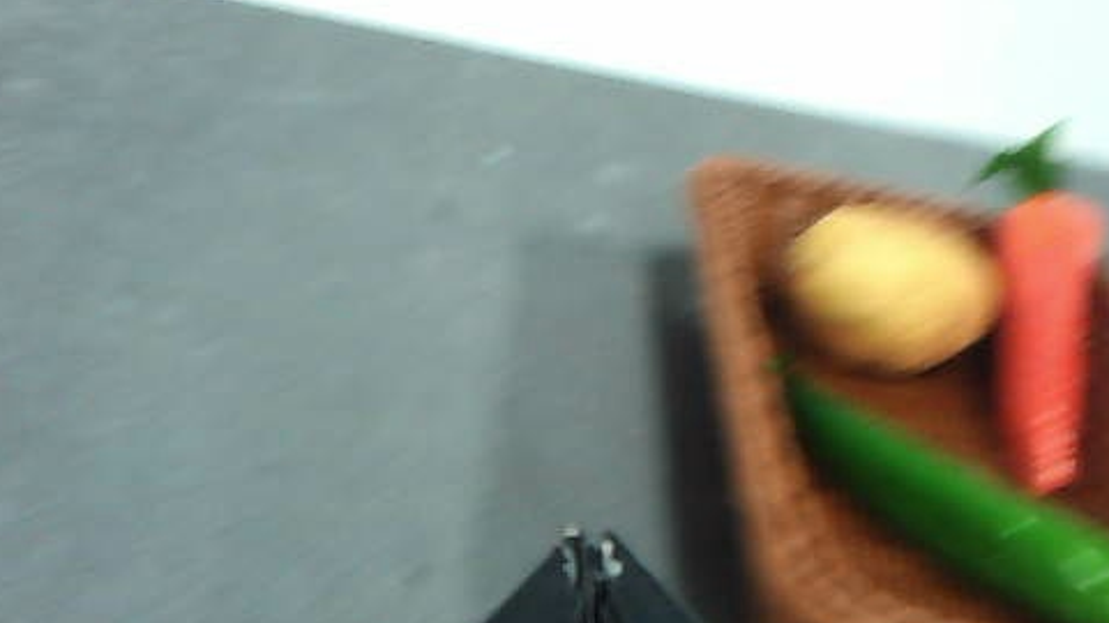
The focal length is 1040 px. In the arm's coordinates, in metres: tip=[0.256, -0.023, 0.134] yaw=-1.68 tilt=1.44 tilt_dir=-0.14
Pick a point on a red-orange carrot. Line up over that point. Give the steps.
Red-orange carrot: at (1047, 333)
Going straight down, the gripper lands: below the image
Error right in the image ≈ 0.197 m
Error up in the image ≈ 0.264 m
Image right, in the arm's axes = (cos(yaw), sin(yaw)) = (cos(-1.68), sin(-1.68)) = (-0.109, -0.994)
Image up, in the arm's axes = (-sin(yaw), cos(yaw)) = (0.994, -0.109)
Move = error right · image right + error up · image up = 0.197 · (-0.109, -0.994) + 0.264 · (0.994, -0.109) = (0.241, -0.225) m
New position = tip + move = (0.256, -0.023) + (0.241, -0.225) = (0.497, -0.248) m
Length of the move = √(0.241² + (-0.225)²) = 0.330 m
Lined up to begin with (within 0.02 m)? 0.330 ≥ 0.02, so no
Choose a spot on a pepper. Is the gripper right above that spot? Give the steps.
Pepper: at (983, 520)
Going straight down, the gripper lands: below the image
Error right in the image ≈ 0.140 m
Error up in the image ≈ 0.152 m
Image right, in the arm's axes = (cos(yaw), sin(yaw)) = (cos(-1.68), sin(-1.68)) = (-0.109, -0.994)
Image up, in the arm's axes = (-sin(yaw), cos(yaw)) = (0.994, -0.109)
Move = error right · image right + error up · image up = 0.140 · (-0.109, -0.994) + 0.152 · (0.994, -0.109) = (0.136, -0.156) m
New position = tip + move = (0.256, -0.023) + (0.136, -0.156) = (0.392, -0.179) m
Length of the move = √(0.136² + (-0.156)²) = 0.207 m
Lined up (within 0.02 m)? 0.207 ≥ 0.02, so no
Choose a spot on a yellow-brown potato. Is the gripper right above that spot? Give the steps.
Yellow-brown potato: at (895, 287)
Going straight down, the gripper lands: below the image
Error right in the image ≈ 0.130 m
Error up in the image ≈ 0.258 m
Image right, in the arm's axes = (cos(yaw), sin(yaw)) = (cos(-1.68), sin(-1.68)) = (-0.109, -0.994)
Image up, in the arm's axes = (-sin(yaw), cos(yaw)) = (0.994, -0.109)
Move = error right · image right + error up · image up = 0.130 · (-0.109, -0.994) + 0.258 · (0.994, -0.109) = (0.242, -0.157) m
New position = tip + move = (0.256, -0.023) + (0.242, -0.157) = (0.498, -0.180) m
Length of the move = √(0.242² + (-0.157)²) = 0.288 m
Lined up (within 0.02 m)? 0.288 ≥ 0.02, so no
